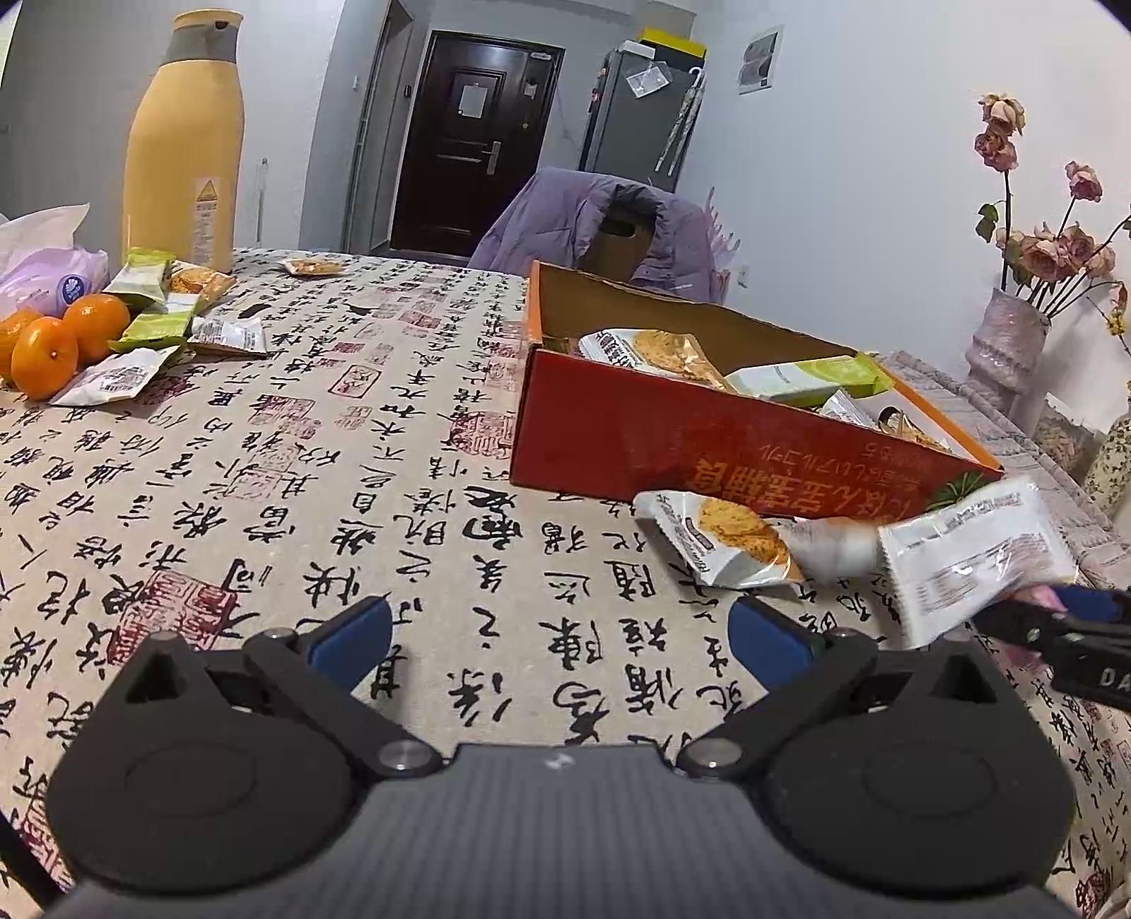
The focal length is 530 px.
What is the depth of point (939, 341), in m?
0.929
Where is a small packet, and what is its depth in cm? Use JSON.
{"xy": [673, 355], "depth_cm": 30.1}
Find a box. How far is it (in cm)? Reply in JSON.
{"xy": [599, 429], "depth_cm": 23.8}
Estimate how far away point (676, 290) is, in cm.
120.7
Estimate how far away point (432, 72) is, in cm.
348.4
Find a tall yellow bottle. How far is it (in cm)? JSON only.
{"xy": [186, 135], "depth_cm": 33.5}
